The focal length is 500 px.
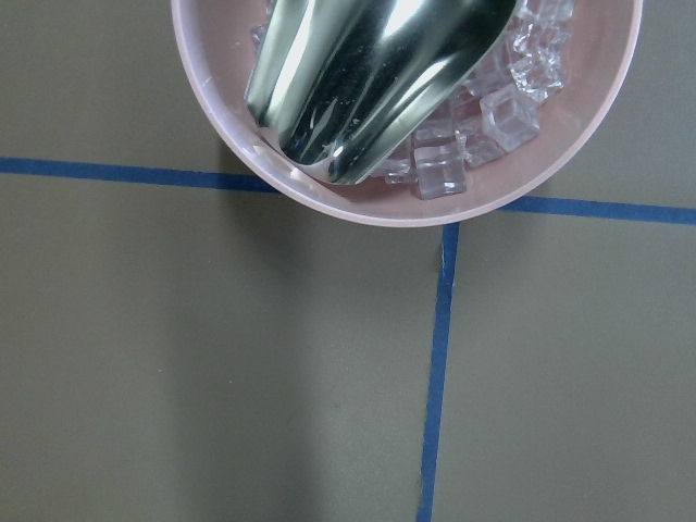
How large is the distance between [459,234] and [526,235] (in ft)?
0.139

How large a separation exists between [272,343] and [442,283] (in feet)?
0.380

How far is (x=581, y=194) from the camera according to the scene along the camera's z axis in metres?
0.315

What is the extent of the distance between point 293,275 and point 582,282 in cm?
18.4

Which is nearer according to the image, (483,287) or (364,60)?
(364,60)

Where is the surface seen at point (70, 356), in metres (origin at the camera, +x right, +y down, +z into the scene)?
(-0.183, 0.063, 0.329)

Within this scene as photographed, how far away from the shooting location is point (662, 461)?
12.92 inches

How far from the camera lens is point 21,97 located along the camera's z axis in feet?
1.033

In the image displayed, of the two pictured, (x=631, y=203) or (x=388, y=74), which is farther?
(x=631, y=203)

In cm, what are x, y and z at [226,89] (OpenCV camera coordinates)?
(-5.9, -8.1, 24.1)

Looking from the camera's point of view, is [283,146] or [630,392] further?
[630,392]

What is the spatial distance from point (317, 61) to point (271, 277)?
14.0 centimetres

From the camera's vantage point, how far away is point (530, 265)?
1.046 ft

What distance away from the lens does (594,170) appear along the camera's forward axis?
0.313m

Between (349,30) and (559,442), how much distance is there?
0.280m

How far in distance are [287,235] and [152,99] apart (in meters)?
0.119

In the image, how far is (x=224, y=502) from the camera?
33.5 cm

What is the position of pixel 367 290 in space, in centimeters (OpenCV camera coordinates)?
(1.1, 2.0, 32.2)

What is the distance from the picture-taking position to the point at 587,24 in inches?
9.77

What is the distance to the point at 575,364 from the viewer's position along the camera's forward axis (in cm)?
32.4

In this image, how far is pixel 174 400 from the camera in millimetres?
330

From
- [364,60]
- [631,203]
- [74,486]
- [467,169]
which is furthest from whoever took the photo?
[74,486]

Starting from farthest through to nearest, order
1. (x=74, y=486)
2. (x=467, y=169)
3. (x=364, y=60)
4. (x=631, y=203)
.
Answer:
(x=74, y=486)
(x=631, y=203)
(x=467, y=169)
(x=364, y=60)
